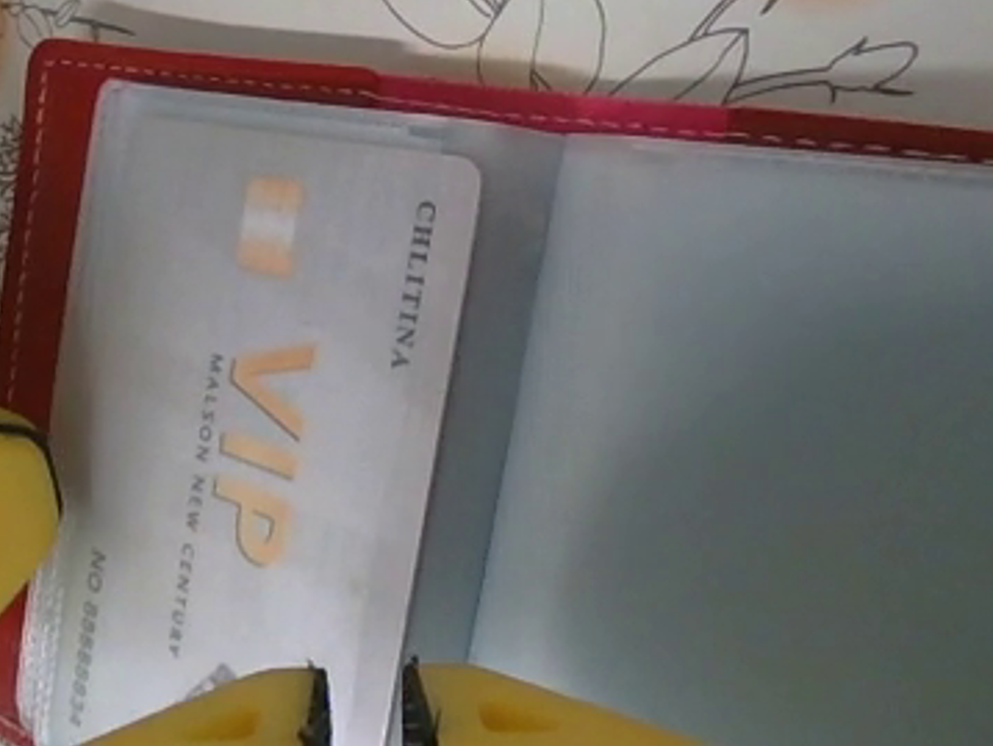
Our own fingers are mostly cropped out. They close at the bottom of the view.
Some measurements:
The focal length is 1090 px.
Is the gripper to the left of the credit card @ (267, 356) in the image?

no

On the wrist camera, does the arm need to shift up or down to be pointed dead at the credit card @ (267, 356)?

up

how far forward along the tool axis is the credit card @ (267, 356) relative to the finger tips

4.3 cm

